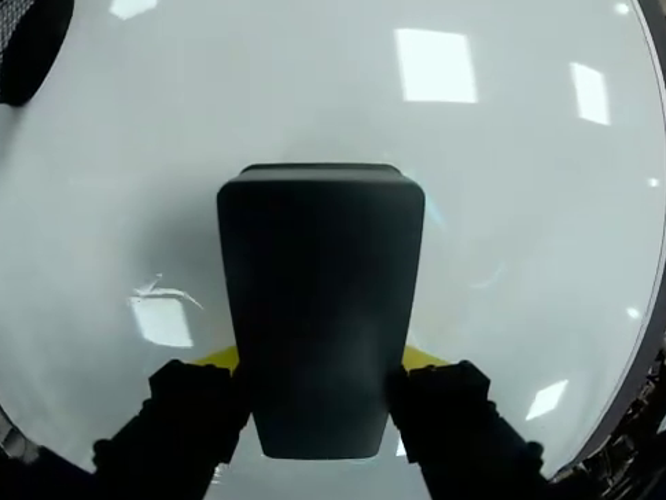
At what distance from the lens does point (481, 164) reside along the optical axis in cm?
9.4

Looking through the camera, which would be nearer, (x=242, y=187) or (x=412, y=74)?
(x=242, y=187)

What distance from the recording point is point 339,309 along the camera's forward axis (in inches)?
2.97

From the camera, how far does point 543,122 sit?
89mm

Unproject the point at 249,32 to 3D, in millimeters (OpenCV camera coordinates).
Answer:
(-29, -77, 78)

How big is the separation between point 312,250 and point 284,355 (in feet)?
0.112

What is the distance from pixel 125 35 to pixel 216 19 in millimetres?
46

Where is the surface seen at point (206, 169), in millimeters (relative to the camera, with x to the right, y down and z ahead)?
(-45, -28, 93)

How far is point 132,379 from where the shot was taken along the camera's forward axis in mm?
123

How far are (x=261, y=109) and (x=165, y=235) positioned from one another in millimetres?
61

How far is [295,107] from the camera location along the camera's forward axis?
8.8 cm

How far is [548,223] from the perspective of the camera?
10.1 cm

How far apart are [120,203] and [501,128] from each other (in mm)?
156

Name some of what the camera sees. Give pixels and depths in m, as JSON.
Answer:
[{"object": "dark eraser", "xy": [322, 305], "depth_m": 0.075}]

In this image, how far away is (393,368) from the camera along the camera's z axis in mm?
85

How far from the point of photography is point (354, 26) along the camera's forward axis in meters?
0.079

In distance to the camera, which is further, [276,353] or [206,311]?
[206,311]

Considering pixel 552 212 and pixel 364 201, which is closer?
pixel 364 201
